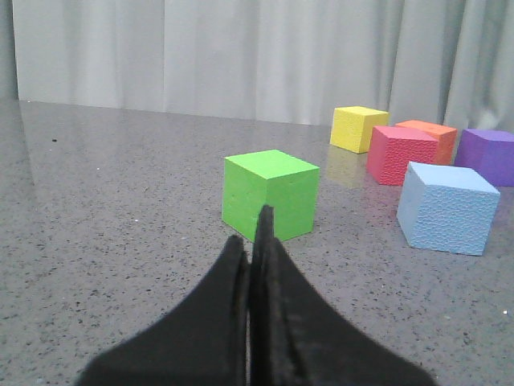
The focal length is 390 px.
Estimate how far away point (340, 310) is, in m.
0.257
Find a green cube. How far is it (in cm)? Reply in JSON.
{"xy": [271, 194], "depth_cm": 30.8}
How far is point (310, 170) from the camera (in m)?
0.329
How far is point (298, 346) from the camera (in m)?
0.064
